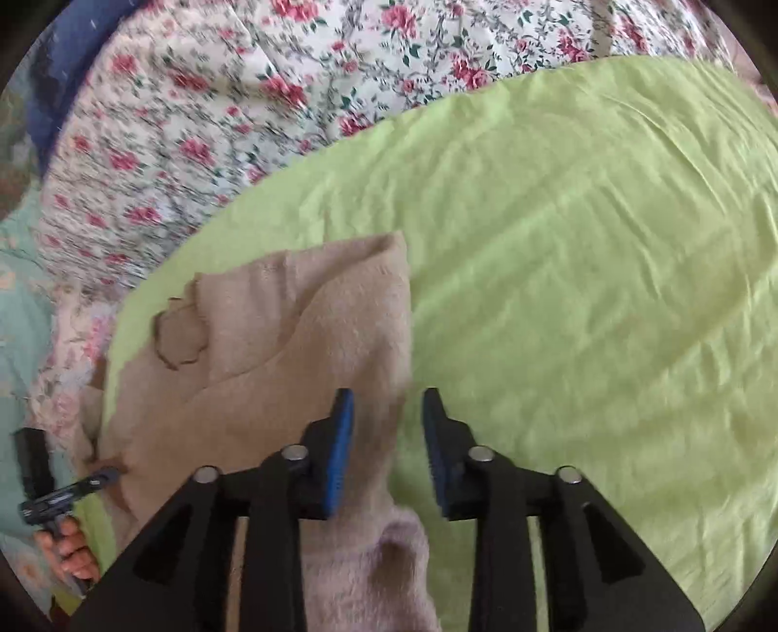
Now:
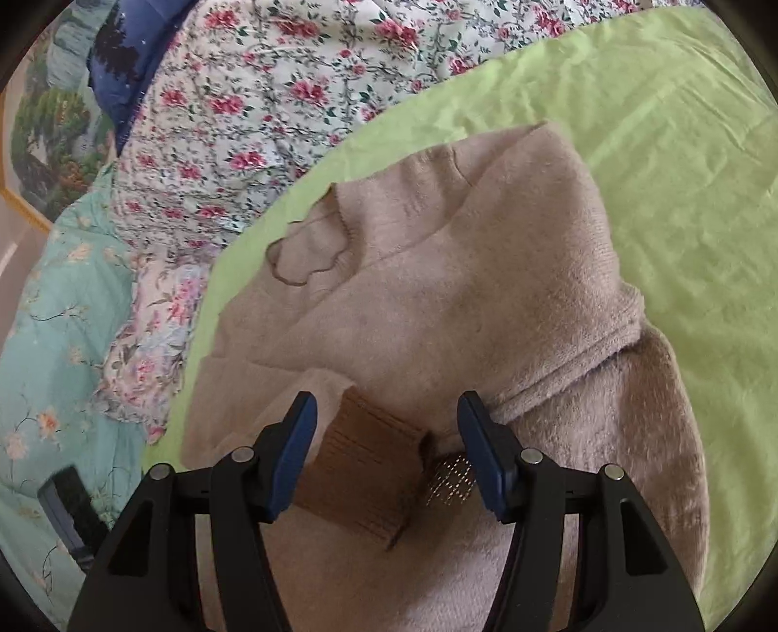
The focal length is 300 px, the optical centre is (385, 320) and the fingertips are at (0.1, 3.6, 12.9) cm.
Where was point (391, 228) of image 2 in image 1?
[234, 344]
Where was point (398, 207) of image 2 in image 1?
[243, 319]
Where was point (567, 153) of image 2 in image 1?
[390, 293]
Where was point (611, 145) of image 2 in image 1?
[464, 276]
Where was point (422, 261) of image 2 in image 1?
[252, 391]
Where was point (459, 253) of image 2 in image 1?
[279, 392]
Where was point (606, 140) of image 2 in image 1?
[459, 269]
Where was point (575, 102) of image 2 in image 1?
[441, 208]
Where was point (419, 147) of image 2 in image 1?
[273, 244]
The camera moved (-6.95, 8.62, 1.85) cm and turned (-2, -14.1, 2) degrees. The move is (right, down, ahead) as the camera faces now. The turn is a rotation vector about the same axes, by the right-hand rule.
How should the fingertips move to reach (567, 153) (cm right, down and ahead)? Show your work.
Match in image 1: (390, 293)
Lens distortion: too large to triangulate
Estimated depth ≈ 13.3 cm
Right of the camera ≈ 10.8 cm
Down from the camera ≈ -9.9 cm
Offset = (right, down, depth) − fingertips = (10.8, -9.9, 13.3) − (0.1, 3.6, 12.9) = (10.7, -13.5, 0.4) cm
Between the fingers? no
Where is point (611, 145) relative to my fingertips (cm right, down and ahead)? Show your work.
Match in image 1: (464, 276)
Lens distortion: too large to triangulate
Estimated depth ≈ 13.1 cm
Right of the camera ≈ 15.2 cm
Down from the camera ≈ -11.8 cm
Offset = (right, down, depth) − fingertips = (15.2, -11.8, 13.1) − (0.1, 3.6, 12.9) = (15.1, -15.4, 0.2) cm
Between the fingers? no
